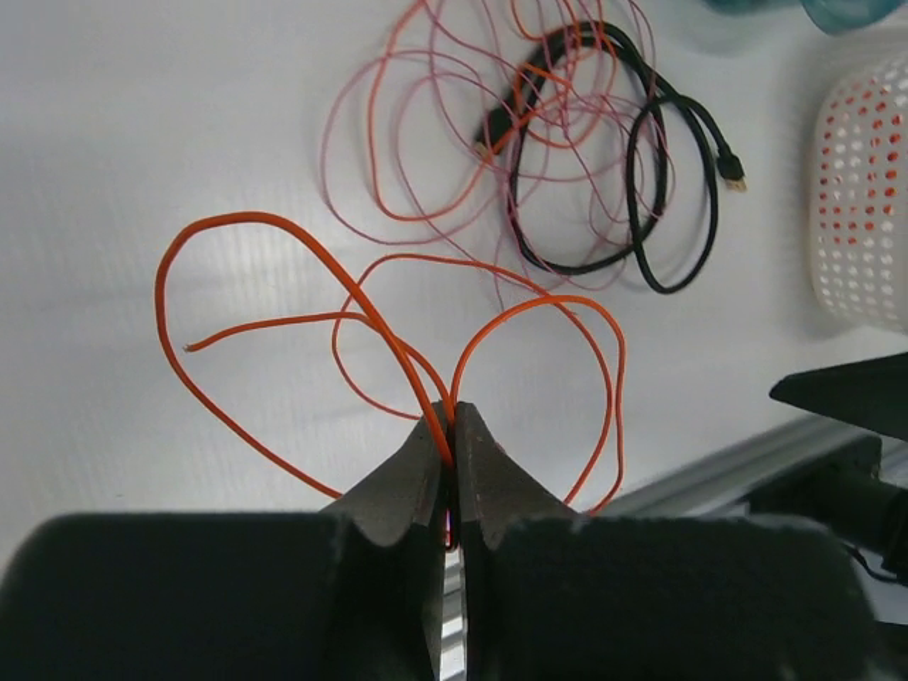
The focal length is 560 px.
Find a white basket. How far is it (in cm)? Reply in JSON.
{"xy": [859, 183], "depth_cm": 38.3}
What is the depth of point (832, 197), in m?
0.405
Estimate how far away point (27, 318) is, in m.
0.220
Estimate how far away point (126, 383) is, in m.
0.240
